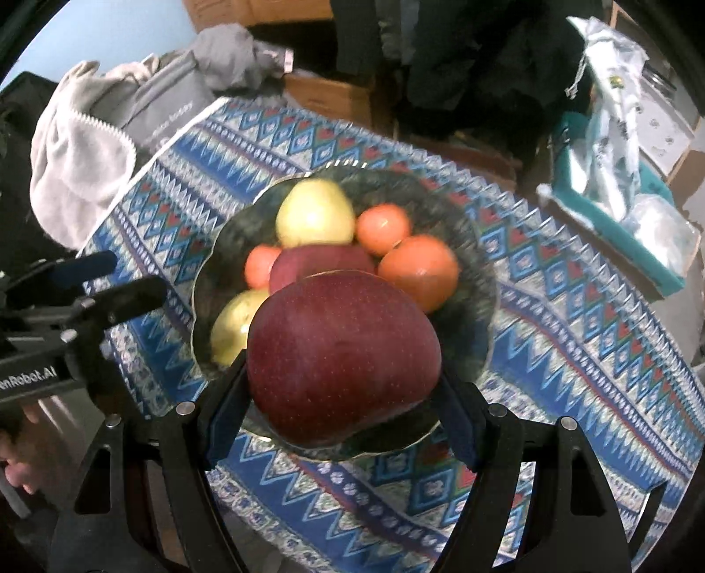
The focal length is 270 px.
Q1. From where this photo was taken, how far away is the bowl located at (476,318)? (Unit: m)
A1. Approximately 0.176 meters.

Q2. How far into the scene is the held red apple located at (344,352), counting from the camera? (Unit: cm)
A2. 8.1 centimeters or so.

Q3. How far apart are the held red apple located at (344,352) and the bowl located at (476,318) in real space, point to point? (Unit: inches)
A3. Roughly 5.3 inches in a straight line.

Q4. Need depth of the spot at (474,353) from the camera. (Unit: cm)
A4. About 16.2 centimeters from the camera.

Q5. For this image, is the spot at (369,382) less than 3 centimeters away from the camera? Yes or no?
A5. no

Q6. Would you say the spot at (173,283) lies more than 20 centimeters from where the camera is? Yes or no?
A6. yes

